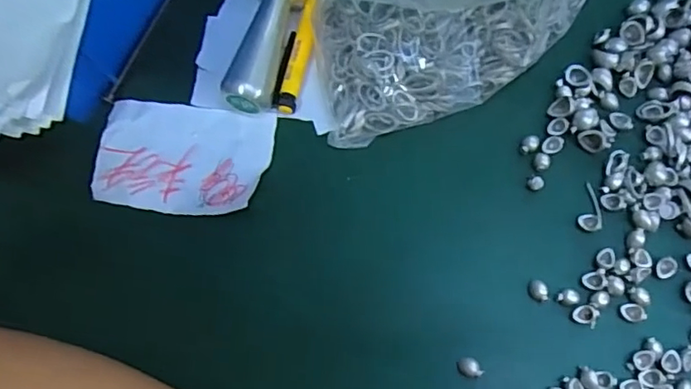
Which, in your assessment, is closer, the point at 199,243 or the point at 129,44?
the point at 199,243

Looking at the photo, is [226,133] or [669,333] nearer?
[669,333]

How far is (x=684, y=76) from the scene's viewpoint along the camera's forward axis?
0.243 metres

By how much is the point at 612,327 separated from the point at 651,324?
0.056ft

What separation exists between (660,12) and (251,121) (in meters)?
0.203

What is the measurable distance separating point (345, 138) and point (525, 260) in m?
0.098

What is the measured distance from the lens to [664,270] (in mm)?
221

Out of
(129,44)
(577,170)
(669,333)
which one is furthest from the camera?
(129,44)

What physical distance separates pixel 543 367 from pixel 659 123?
0.127 metres

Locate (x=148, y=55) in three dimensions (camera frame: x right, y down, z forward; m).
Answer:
(-0.093, -0.066, 0.283)

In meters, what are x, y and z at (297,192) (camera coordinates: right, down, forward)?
(-0.021, 0.000, 0.250)

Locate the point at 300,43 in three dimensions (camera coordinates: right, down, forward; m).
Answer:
(-0.020, -0.070, 0.267)

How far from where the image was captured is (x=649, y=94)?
0.249 meters

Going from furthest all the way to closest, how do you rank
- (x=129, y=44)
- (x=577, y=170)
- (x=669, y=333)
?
(x=129, y=44), (x=577, y=170), (x=669, y=333)

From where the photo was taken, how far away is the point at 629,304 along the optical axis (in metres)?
0.219

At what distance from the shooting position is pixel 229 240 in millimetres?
246

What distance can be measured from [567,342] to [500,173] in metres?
0.082

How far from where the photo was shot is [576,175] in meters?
0.241

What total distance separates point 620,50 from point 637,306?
0.123 m

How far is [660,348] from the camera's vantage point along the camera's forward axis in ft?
0.688

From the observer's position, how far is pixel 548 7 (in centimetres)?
24.9

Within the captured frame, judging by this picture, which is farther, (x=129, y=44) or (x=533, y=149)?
(x=129, y=44)

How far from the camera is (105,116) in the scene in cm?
26.5
